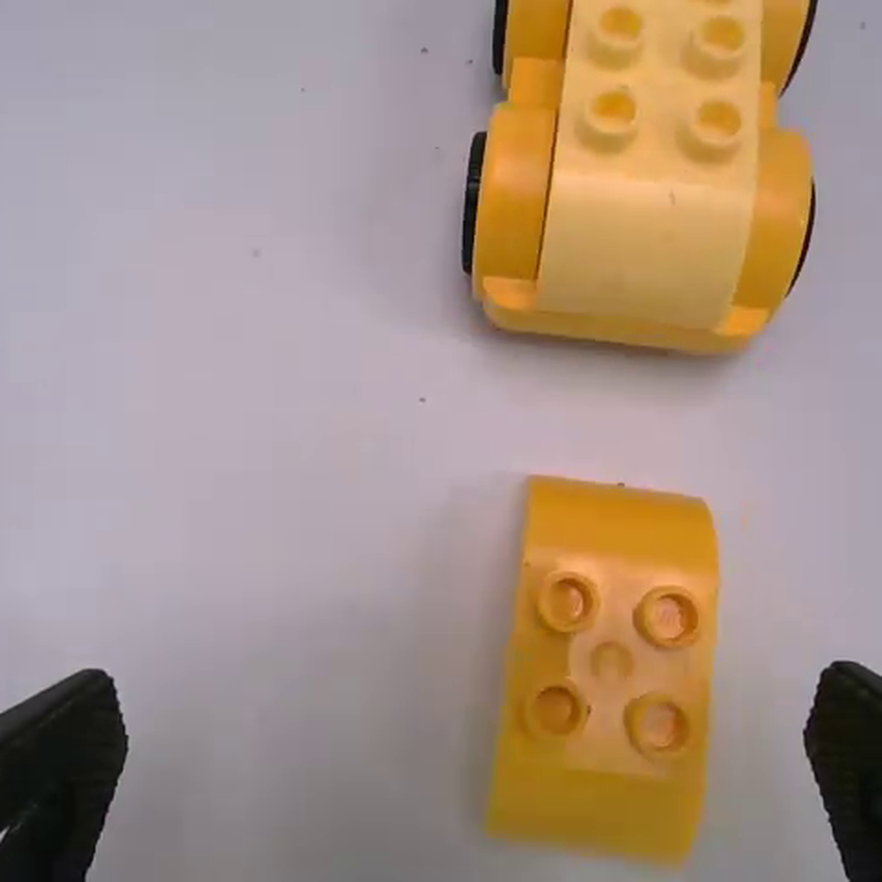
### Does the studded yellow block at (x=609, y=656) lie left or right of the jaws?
Right

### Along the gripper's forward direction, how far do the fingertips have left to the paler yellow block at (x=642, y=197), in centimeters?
4.8 cm

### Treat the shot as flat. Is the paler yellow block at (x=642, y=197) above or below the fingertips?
Above

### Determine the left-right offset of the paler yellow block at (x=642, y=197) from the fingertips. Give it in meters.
Right by 0.027 m

